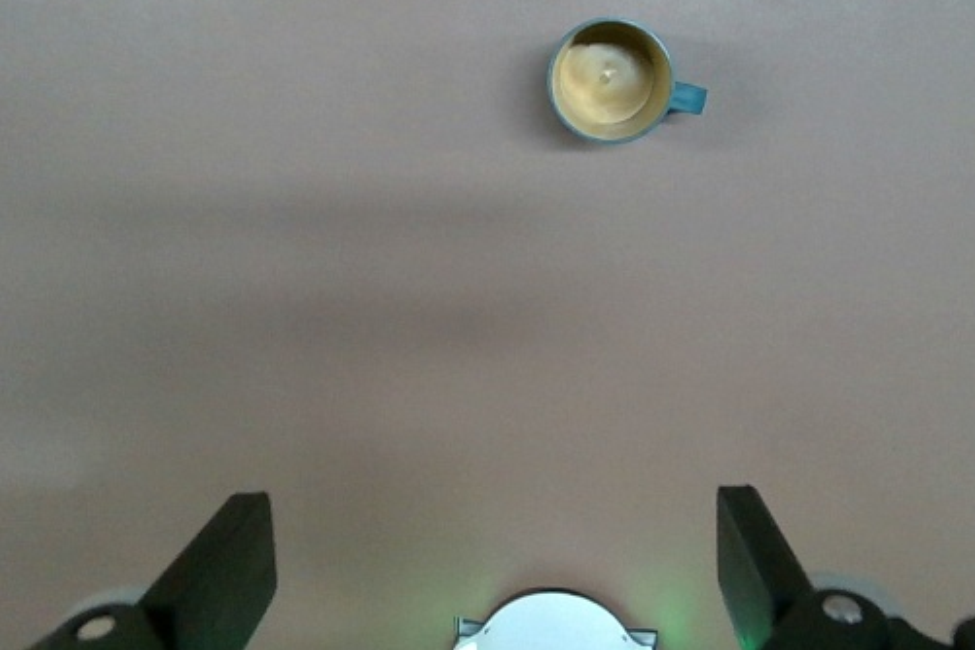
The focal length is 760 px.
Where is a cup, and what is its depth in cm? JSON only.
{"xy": [615, 86], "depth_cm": 59.4}
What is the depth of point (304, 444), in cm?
67.8
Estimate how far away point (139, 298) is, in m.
0.655
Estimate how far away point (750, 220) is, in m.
0.612
